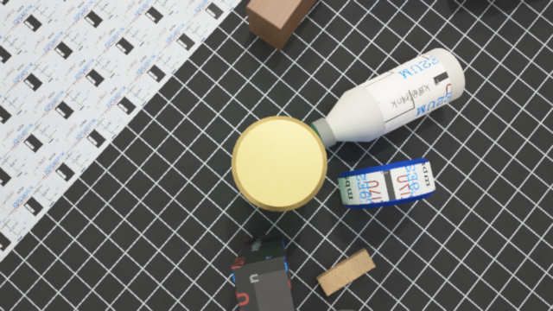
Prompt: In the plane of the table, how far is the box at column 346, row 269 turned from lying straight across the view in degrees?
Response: about 31°

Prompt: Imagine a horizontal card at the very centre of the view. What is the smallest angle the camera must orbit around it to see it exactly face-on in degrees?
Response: about 5°

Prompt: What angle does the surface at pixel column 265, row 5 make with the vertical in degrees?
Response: about 90°

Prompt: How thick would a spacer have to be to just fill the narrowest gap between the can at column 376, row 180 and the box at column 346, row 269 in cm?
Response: about 4.9 cm

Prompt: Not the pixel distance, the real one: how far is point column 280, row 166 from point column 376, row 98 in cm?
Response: about 12.6 cm

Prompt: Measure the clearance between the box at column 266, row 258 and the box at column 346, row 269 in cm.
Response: about 2.7 cm

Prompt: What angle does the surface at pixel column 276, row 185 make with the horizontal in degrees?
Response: about 0°

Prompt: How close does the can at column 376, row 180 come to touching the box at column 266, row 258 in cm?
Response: about 6.7 cm

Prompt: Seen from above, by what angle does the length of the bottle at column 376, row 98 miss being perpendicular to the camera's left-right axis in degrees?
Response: about 61°

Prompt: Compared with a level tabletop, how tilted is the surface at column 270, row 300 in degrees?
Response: about 0°

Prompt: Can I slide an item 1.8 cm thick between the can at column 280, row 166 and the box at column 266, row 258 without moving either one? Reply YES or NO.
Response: YES

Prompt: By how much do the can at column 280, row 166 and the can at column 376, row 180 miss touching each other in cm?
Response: about 2.2 cm

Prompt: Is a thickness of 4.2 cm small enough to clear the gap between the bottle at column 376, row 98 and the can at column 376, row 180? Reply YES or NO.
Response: NO

